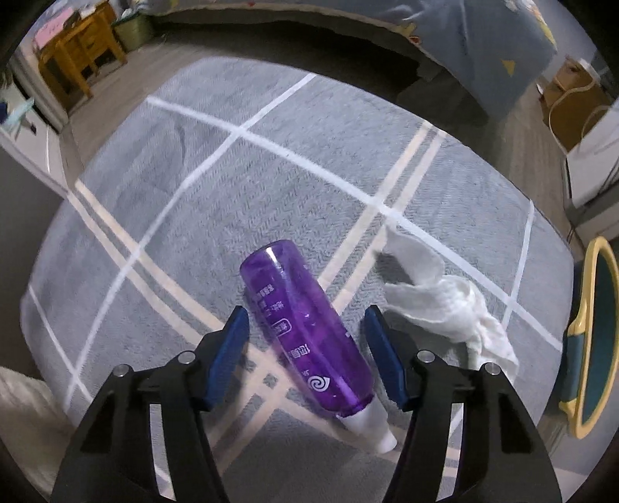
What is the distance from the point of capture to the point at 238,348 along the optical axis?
10.1cm

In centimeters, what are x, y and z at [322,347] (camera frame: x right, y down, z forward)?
(0.7, 4.0, 9.6)

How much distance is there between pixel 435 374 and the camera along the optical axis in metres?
0.064

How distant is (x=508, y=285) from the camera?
5.10 inches

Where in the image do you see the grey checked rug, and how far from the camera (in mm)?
(232, 194), 147 mm

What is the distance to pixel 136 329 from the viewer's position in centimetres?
12.0

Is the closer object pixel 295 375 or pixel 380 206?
pixel 295 375

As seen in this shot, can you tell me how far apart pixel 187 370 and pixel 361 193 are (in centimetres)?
13.7

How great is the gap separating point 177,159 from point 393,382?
0.196 metres

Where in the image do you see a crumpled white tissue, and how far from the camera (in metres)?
(445, 306), 0.098 metres

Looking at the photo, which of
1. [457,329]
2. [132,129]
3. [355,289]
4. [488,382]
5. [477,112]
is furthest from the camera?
[477,112]

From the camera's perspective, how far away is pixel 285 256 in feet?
0.361

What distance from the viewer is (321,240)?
14.0cm

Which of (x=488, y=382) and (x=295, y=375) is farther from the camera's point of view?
(x=295, y=375)

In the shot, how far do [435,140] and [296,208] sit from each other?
0.135 m

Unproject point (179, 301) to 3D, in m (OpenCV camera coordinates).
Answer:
(-0.076, 0.029, 0.127)

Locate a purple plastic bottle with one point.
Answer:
[306, 333]

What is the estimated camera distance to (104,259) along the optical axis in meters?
0.131

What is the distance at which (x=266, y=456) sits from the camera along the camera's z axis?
0.101 m

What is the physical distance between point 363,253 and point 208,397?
0.111m
